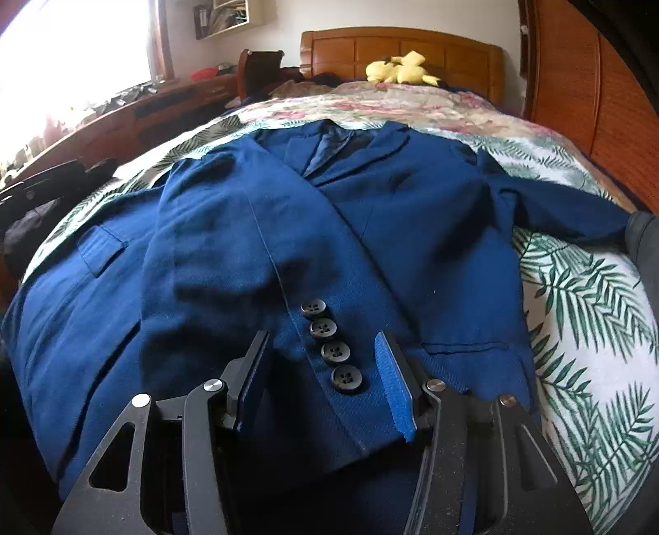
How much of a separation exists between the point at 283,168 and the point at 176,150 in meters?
0.365

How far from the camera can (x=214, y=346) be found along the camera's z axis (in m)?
0.108

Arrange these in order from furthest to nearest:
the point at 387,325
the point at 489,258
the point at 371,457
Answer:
the point at 489,258 → the point at 387,325 → the point at 371,457

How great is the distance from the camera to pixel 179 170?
12.02 inches

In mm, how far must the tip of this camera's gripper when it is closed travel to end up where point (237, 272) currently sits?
63

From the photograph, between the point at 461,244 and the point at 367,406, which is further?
the point at 461,244

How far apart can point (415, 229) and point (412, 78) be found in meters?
1.530

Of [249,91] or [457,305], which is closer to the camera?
[457,305]

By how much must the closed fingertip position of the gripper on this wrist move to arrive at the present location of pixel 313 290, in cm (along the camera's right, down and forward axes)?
(-0.6, -2.7, 0.9)

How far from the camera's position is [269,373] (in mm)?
101

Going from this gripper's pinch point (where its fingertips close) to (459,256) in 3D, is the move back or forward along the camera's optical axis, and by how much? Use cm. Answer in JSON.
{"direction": "forward", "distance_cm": 3.1}

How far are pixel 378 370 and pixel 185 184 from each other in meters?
0.288

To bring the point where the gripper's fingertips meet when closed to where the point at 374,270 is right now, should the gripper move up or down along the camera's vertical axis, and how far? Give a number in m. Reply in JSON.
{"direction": "up", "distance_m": 0.038}

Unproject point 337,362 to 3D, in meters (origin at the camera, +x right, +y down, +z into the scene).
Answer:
(0.007, 0.038, 0.104)

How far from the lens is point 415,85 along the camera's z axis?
109.4cm

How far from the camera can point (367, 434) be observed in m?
0.078

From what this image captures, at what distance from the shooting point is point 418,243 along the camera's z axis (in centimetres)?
16.2

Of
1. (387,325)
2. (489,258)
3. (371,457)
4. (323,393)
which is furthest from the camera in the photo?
(489,258)

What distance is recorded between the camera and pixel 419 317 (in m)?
0.127

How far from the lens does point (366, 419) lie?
8.3cm

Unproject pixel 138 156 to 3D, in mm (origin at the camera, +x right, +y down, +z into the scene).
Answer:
(-963, -616, 964)

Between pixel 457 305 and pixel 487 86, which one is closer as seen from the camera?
pixel 457 305

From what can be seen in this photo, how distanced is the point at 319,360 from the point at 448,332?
6.8cm

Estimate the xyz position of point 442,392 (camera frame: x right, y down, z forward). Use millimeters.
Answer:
(39, 39, 69)

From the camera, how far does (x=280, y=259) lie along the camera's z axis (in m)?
0.151

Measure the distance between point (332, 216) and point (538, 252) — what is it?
0.643 ft

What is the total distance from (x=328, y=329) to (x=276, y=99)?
1338mm
